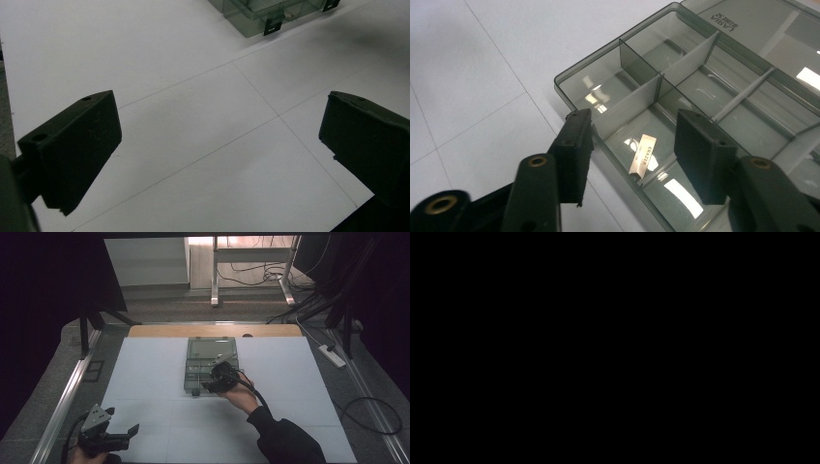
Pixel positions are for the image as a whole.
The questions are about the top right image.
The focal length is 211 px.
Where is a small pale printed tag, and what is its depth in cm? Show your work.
Position in the image: (642, 154)
Endpoints: (636, 175), (649, 136)
Size in pixels = √((649 − 636)² + (175 − 136)²) = 41 px
Actual size ≈ 3.3 cm
Depth = focal length × actual size / size in pixels = 211 × 3.3 / 41 = 17.0 cm
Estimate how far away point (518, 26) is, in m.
0.245
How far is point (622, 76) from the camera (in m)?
0.203
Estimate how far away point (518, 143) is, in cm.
18.3
